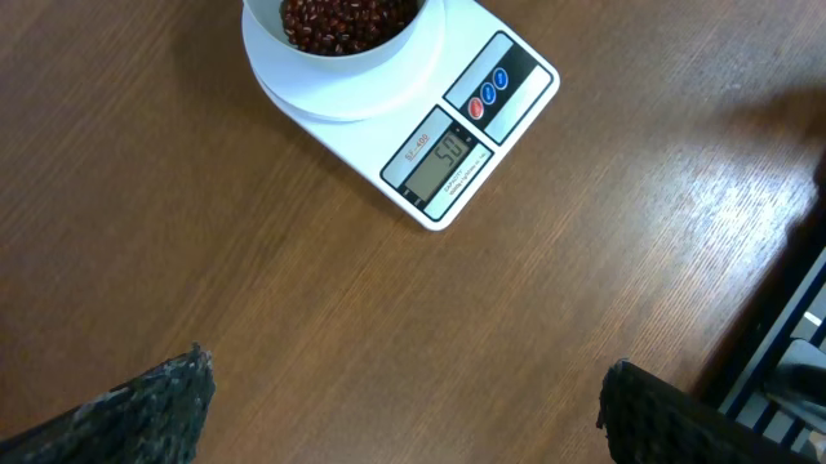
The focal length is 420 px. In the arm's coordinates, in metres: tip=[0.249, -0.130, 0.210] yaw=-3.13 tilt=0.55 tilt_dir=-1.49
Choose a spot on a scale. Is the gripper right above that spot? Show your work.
Scale: at (422, 120)
Where the gripper would land: (424, 305)
Error right in the picture ≈ -0.001 m
Error up in the picture ≈ 0.134 m
Picture right, in the arm's axes = (cos(yaw), sin(yaw)) = (cos(-3.13), sin(-3.13)) = (-1.000, -0.012)
Picture up, in the arm's axes = (-sin(yaw), cos(yaw)) = (0.012, -1.000)
Move = error right × picture right + error up × picture up = -0.001 × (-1.000, -0.012) + 0.134 × (0.012, -1.000) = (0.003, -0.134) m
Goal = tip + move = (0.249, -0.130) + (0.003, -0.134) = (0.252, -0.264) m
Distance to move = √(0.003² + (-0.134)²) = 0.134 m
Lined up (within 0.02 m)? 0.134 ≥ 0.02, so no
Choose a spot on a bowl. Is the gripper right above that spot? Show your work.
Bowl: at (314, 59)
Where the gripper would land: (424, 305)
Error right in the picture ≈ -0.064 m
Error up in the picture ≈ 0.148 m
Picture right, in the arm's axes = (cos(yaw), sin(yaw)) = (cos(-3.13), sin(-3.13)) = (-1.000, -0.012)
Picture up, in the arm's axes = (-sin(yaw), cos(yaw)) = (0.012, -1.000)
Move = error right × picture right + error up × picture up = -0.064 × (-1.000, -0.012) + 0.148 × (0.012, -1.000) = (0.066, -0.147) m
Goal = tip + move = (0.249, -0.130) + (0.066, -0.147) = (0.315, -0.277) m
Distance to move = √(0.066² + (-0.147)²) = 0.161 m
Lined up (within 0.02 m)? 0.161 ≥ 0.02, so no
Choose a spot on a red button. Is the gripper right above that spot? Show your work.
Red button: at (474, 107)
Where the gripper would land: (424, 305)
Error right in the picture ≈ 0.036 m
Error up in the picture ≈ 0.146 m
Picture right, in the arm's axes = (cos(yaw), sin(yaw)) = (cos(-3.13), sin(-3.13)) = (-1.000, -0.012)
Picture up, in the arm's axes = (-sin(yaw), cos(yaw)) = (0.012, -1.000)
Move = error right × picture right + error up × picture up = 0.036 × (-1.000, -0.012) + 0.146 × (0.012, -1.000) = (-0.034, -0.146) m
Goal = tip + move = (0.249, -0.130) + (-0.034, -0.146) = (0.215, -0.276) m
Distance to move = √((-0.034)² + (-0.146)²) = 0.150 m
Lined up (within 0.02 m)? 0.150 ≥ 0.02, so no
